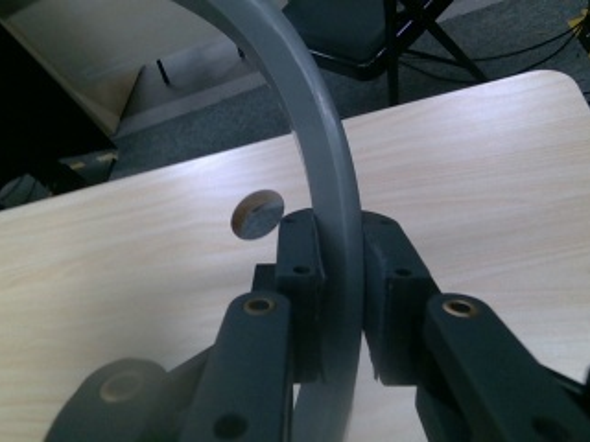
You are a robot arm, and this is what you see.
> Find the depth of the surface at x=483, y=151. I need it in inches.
11.1 in
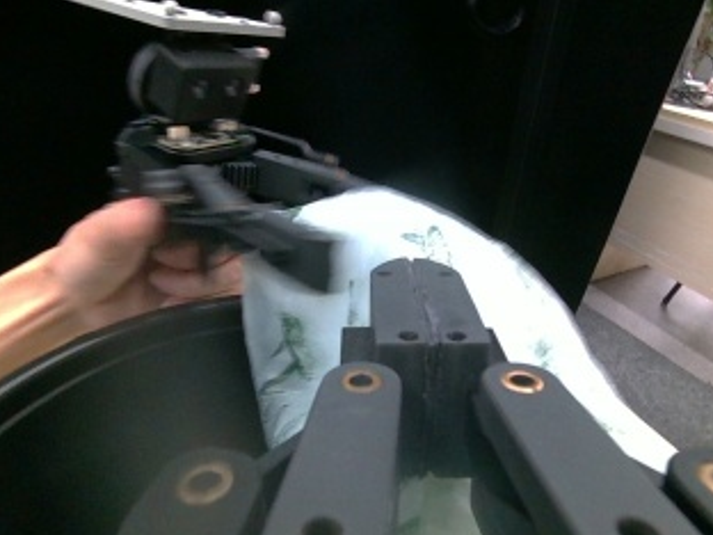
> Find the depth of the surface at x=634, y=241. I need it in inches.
67.6 in
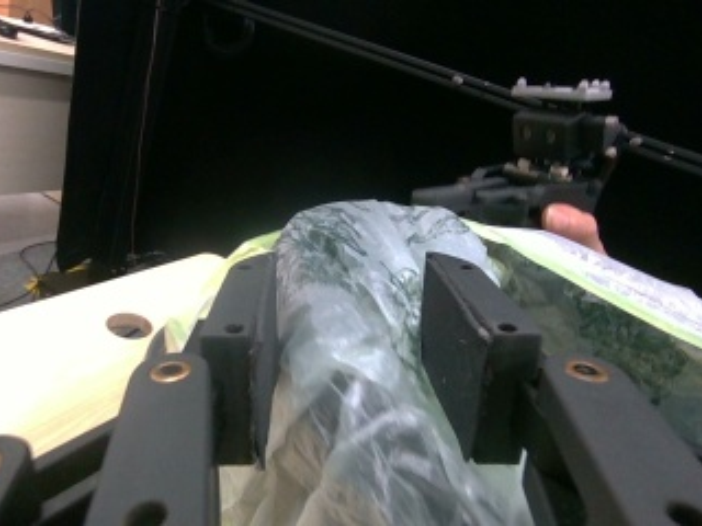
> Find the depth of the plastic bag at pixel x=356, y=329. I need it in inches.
4.2 in
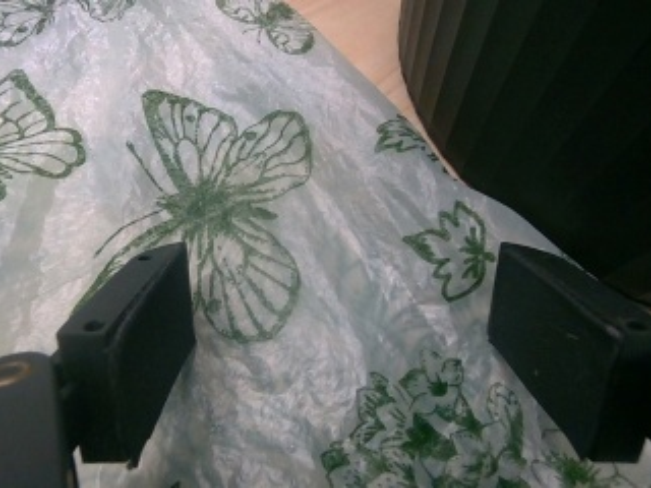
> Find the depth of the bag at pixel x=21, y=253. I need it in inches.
4.4 in
